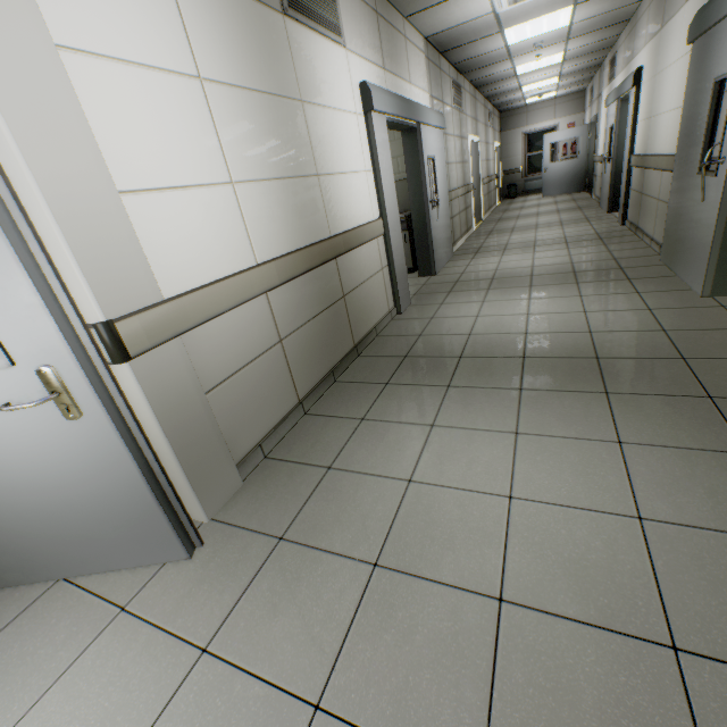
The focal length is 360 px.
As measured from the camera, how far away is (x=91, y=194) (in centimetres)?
142

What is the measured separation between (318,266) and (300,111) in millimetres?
1120

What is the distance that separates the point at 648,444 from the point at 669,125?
15.6 ft

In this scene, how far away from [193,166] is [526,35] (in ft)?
23.9

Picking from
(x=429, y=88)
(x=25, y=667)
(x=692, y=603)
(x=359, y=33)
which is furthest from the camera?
(x=429, y=88)

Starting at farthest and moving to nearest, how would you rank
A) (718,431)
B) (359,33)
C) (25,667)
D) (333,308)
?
(359,33) > (333,308) > (718,431) > (25,667)

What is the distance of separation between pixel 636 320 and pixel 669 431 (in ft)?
5.23

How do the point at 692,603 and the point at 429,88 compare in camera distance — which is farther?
the point at 429,88

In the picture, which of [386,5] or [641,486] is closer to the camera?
[641,486]

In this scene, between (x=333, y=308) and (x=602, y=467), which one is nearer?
(x=602, y=467)

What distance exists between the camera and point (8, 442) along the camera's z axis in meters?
1.42

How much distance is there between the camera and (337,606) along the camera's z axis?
1.42 m

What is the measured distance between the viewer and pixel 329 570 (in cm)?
156

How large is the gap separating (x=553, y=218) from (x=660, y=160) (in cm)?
448

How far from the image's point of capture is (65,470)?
1.48 meters

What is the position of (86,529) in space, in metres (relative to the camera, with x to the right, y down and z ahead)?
(-1.24, 0.74, 1.62)

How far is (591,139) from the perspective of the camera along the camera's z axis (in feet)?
38.9

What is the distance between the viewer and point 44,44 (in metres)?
1.28

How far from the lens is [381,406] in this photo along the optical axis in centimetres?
267

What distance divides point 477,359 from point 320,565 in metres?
2.06

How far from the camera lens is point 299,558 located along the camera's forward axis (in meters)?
1.65

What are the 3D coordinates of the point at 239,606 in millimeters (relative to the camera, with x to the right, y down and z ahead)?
(-512, 999, 1497)

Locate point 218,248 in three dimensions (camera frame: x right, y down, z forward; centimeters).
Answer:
(-81, -64, 203)
